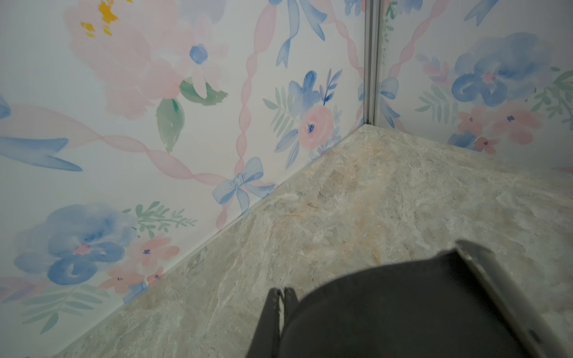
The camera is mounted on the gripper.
Of the corner post at (372, 61) and the surface at (145, 168), the one nearer the lens is the surface at (145, 168).
As for the surface at (179, 70) and the surface at (230, 227), the farther away is the surface at (230, 227).
In this image, the depth of the surface at (151, 344) is roughly 345 mm.
Seen from the camera, the surface at (82, 285) lies at a depth of 371 mm.
